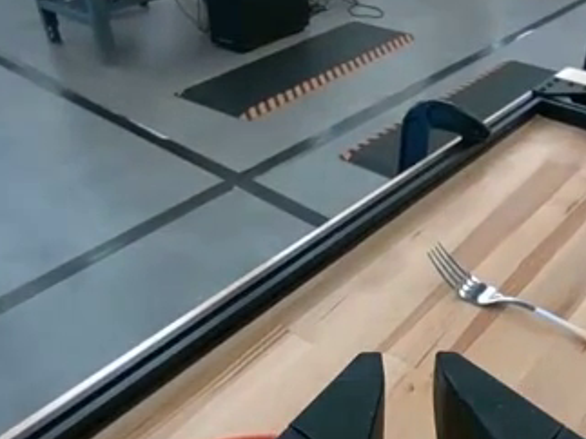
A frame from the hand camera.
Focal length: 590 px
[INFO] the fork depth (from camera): 47.5 cm
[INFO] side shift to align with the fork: Right: 8.1 cm
